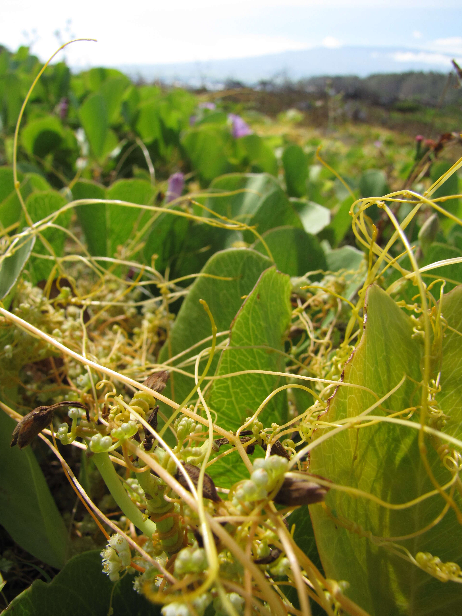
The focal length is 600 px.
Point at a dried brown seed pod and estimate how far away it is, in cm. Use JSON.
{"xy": [38, 422], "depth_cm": 14.6}
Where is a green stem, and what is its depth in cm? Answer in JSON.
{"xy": [122, 495], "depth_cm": 14.3}
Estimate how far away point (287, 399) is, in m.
0.191
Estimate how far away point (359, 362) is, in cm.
14.7
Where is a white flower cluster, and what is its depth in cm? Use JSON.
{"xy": [260, 480], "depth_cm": 11.6}
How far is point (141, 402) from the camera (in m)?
0.146
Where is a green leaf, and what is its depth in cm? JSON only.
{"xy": [264, 355], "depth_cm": 18.7}
